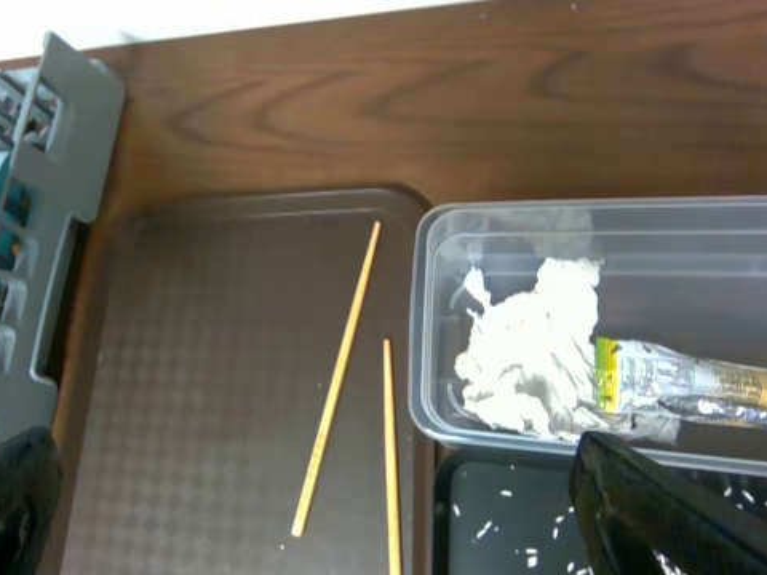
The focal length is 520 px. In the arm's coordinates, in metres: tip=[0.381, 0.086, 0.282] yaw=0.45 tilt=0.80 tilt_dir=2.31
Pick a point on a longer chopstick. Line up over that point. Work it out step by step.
Longer chopstick: pixel (371, 248)
Where the gripper would land: (426, 467)
Error right in the image ~ -0.032 m
Error up in the image ~ 0.163 m
Image right, in the arm's axes = (cos(yaw), sin(yaw)) = (cos(0.45), sin(0.45)) = (0.900, 0.435)
Image up, in the arm's axes = (-sin(yaw), cos(yaw)) = (-0.435, 0.900)
Move = error right * image right + error up * image up = -0.032 * (0.900, 0.435) + 0.163 * (-0.435, 0.900) = (-0.100, 0.133) m
Goal = tip + move = (0.381, 0.086) + (-0.100, 0.133) = (0.281, 0.219) m
Length of the move = sqrt((-0.100)**2 + 0.133**2) = 0.166 m
Already lined up (within 0.02 m)? 0.166 >= 0.02, so no
